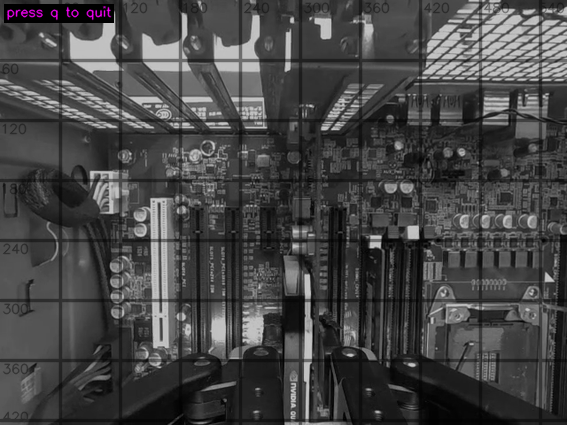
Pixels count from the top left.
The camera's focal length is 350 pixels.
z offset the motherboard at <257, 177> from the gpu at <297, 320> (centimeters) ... 8
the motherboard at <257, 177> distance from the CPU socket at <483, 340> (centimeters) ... 17
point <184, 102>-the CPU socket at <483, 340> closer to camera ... point <184, 102>
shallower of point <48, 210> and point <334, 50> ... point <334, 50>
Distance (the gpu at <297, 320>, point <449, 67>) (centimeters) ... 13
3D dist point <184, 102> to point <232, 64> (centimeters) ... 5
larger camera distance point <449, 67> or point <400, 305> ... point <400, 305>
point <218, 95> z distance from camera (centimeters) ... 14
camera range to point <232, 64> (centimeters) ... 11
